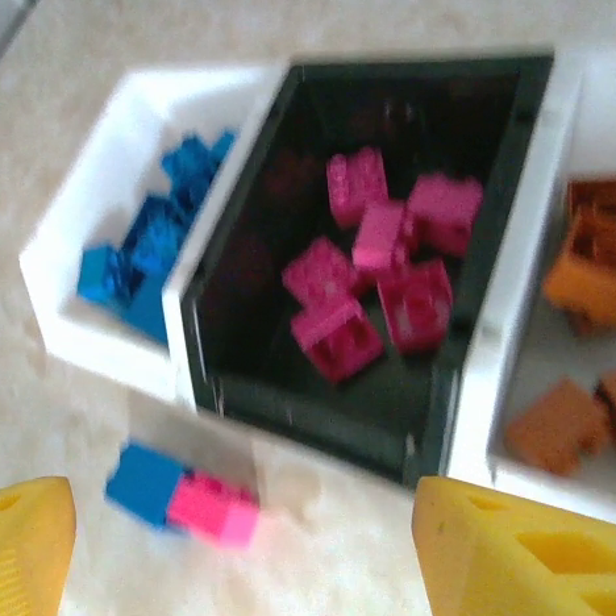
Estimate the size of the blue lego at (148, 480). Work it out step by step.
Real size: about 3.1 cm
Opposite edges: (133, 513), (161, 454)
Apparent size = sqrt((161 - 133)^2 + (513 - 454)^2) = 65 px
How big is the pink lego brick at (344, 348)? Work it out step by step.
Real size: about 3.9 cm
Opposite edges: (318, 307), (359, 372)
Apparent size = sqrt((359 - 318)^2 + (372 - 307)^2) = 77 px
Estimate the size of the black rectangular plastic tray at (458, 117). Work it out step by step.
Real size: about 17.6 cm
Opposite edges: (297, 440), (399, 63)
Apparent size = sqrt((399 - 297)^2 + (440 - 63)^2) = 391 px
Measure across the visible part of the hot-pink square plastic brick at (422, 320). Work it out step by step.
Real size: about 3.9 cm
Opposite edges: (409, 270), (430, 349)
Apparent size = sqrt((430 - 409)^2 + (349 - 270)^2) = 82 px
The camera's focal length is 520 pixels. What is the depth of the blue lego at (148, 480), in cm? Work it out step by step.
Distance = focal length * real size / apparent size = 520 * 3.1 / 65 = 24.8 cm
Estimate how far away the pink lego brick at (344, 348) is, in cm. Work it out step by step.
Distance = focal length * real size / apparent size = 520 * 3.9 / 77 = 26.3 cm
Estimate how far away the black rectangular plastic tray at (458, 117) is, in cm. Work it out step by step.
Distance = focal length * real size / apparent size = 520 * 17.6 / 391 = 23.4 cm
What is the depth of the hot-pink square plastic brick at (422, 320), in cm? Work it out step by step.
Distance = focal length * real size / apparent size = 520 * 3.9 / 82 = 24.7 cm
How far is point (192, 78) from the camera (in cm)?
29.5
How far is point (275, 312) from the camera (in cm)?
27.8
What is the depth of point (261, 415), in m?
0.238
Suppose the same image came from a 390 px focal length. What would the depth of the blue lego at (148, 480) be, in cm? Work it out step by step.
Distance = focal length * real size / apparent size = 390 * 3.1 / 65 = 18.6 cm
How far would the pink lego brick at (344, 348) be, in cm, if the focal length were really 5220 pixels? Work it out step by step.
Distance = focal length * real size / apparent size = 5220 * 3.9 / 77 = 264.4 cm
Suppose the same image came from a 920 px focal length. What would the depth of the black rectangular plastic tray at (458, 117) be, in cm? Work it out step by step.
Distance = focal length * real size / apparent size = 920 * 17.6 / 391 = 41.4 cm
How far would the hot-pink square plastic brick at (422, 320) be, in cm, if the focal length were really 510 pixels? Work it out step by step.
Distance = focal length * real size / apparent size = 510 * 3.9 / 82 = 24.3 cm
